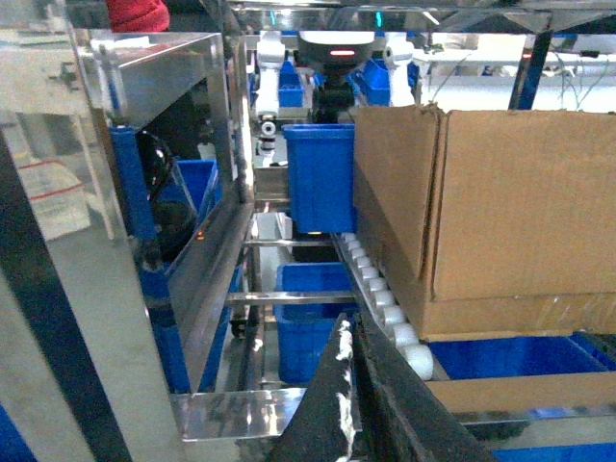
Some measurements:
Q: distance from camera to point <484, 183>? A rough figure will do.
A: around 30 centimetres
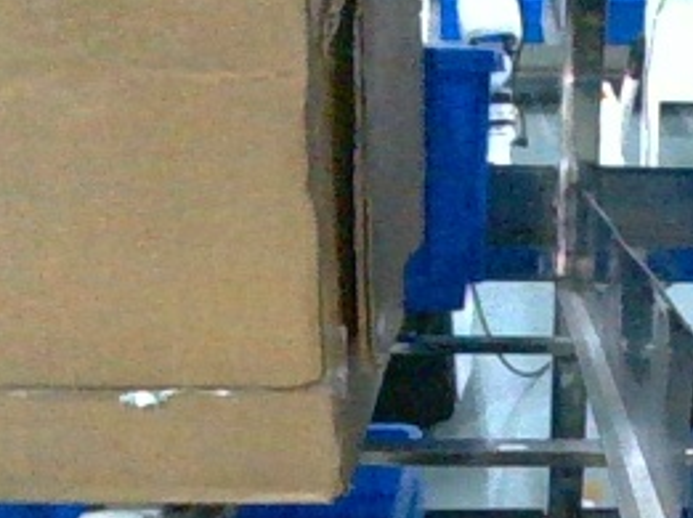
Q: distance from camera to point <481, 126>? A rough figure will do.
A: around 78 centimetres
